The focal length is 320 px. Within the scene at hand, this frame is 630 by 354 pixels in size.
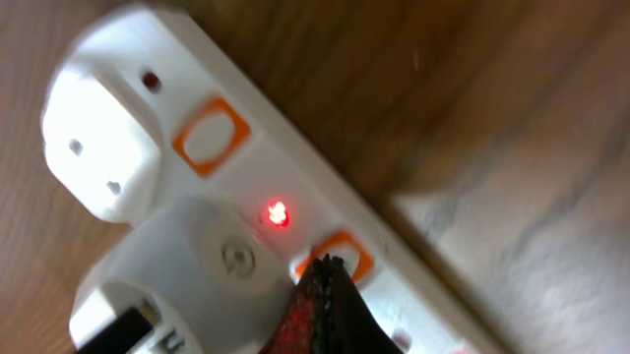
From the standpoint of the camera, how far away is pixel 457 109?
9.1 centimetres

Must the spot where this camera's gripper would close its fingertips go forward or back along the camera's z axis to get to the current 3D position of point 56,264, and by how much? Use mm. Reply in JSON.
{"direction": "forward", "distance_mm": 94}

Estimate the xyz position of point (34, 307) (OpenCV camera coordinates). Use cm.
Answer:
(-19.0, 9.1, 21.7)

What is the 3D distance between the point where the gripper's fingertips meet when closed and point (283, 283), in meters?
0.014

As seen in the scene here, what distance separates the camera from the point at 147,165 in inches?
4.03

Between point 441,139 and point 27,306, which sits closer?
point 441,139

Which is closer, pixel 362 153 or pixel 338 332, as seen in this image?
pixel 338 332

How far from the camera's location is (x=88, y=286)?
8.7 cm

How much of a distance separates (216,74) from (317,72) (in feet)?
0.102

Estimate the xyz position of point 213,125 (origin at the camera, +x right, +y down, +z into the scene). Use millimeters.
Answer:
(-30, -15, 97)

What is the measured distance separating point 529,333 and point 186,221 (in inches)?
4.61

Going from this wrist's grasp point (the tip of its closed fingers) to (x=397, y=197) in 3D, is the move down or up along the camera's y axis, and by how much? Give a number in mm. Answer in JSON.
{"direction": "up", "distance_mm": 28}

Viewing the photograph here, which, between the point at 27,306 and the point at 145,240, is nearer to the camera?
the point at 145,240

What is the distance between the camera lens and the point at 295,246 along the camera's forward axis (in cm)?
10.1

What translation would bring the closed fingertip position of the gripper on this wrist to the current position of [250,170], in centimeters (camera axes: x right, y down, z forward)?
(-1.9, -3.6, 0.3)

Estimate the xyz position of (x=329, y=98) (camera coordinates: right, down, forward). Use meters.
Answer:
(0.005, -0.024, 0.102)

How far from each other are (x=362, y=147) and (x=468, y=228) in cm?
4.2

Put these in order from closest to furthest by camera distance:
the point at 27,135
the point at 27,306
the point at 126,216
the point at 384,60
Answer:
the point at 384,60
the point at 126,216
the point at 27,135
the point at 27,306

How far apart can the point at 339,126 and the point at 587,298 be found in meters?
0.093

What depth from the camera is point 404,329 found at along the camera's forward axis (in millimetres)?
100

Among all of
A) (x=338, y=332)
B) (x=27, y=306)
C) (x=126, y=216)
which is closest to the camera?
(x=338, y=332)

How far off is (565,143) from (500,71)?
0.026 meters

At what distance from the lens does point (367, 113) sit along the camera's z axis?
0.099 meters

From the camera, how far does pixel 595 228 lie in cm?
8.9

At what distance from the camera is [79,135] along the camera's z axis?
0.350ft

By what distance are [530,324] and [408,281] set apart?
47 millimetres

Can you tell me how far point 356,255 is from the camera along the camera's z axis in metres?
0.099
